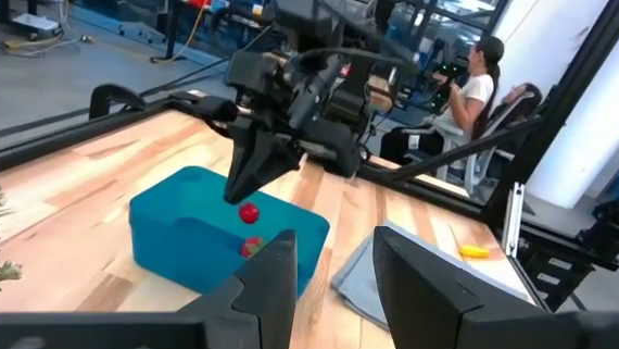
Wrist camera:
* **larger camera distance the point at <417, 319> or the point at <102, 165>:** The point at <102, 165>
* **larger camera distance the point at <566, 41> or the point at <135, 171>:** The point at <566, 41>
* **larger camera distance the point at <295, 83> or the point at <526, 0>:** The point at <526, 0>
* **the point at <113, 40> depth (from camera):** 419.6 centimeters
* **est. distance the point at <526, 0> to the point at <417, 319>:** 477.7 centimeters
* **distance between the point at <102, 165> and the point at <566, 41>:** 460.3 centimeters
